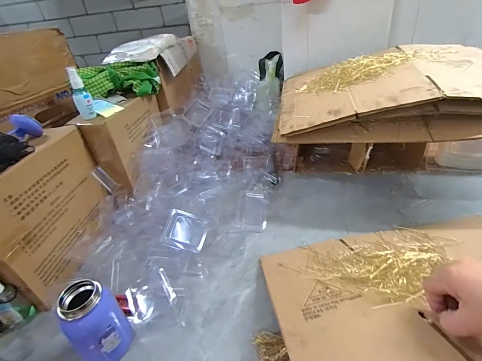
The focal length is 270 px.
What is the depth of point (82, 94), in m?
0.610
